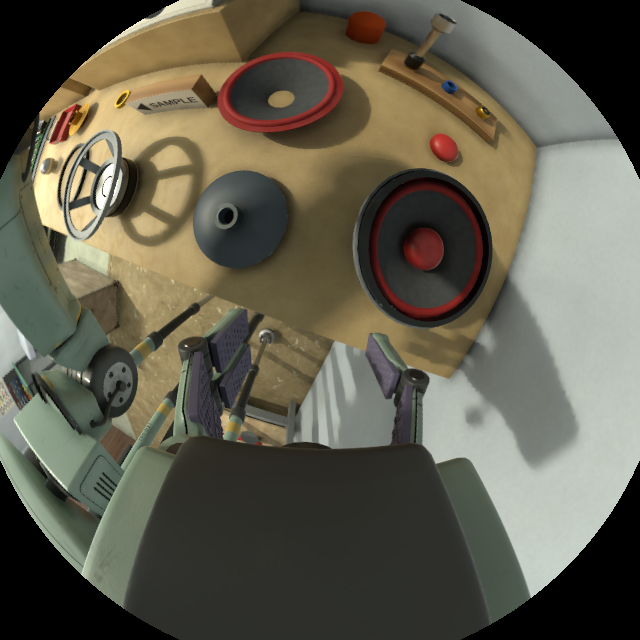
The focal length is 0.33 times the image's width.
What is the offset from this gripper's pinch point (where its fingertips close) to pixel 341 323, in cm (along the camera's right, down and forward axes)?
(3.9, -1.5, 17.4)

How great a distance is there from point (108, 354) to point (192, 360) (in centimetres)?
25.4

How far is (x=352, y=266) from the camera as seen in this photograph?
275 millimetres

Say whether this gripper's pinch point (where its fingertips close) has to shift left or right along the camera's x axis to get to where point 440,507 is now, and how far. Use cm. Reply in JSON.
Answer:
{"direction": "right", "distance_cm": 1.9}

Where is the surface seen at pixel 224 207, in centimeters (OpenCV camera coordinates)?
(-10.5, -12.4, 19.3)

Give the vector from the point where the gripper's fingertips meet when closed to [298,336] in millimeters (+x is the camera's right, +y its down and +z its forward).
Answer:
(-121, 79, 1123)

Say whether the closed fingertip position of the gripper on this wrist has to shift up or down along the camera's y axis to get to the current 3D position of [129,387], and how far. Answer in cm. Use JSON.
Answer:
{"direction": "down", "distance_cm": 8.4}

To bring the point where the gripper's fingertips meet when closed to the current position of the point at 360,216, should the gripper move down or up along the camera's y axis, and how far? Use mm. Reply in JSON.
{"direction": "up", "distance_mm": 113}

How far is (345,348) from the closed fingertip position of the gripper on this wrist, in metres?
0.93

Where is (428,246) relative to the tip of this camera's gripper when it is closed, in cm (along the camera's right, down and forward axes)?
(12.2, -9.7, 6.1)

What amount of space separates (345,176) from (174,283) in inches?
50.24

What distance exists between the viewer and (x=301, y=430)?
122.8 cm

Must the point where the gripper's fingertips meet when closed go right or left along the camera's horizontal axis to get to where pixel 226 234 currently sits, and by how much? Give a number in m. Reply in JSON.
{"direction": "left", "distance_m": 0.105}

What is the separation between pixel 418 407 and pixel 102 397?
34.5cm

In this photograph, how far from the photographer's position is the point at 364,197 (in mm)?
239

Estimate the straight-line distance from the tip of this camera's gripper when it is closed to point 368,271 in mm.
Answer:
98

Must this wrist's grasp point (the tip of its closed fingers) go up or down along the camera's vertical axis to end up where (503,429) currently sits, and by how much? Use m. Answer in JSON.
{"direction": "down", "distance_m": 0.149}

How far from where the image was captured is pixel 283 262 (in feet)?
0.88

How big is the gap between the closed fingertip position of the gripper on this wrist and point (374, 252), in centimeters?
11.5

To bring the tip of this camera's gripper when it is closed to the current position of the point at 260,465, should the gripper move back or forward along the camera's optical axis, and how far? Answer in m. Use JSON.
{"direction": "back", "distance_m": 0.114}
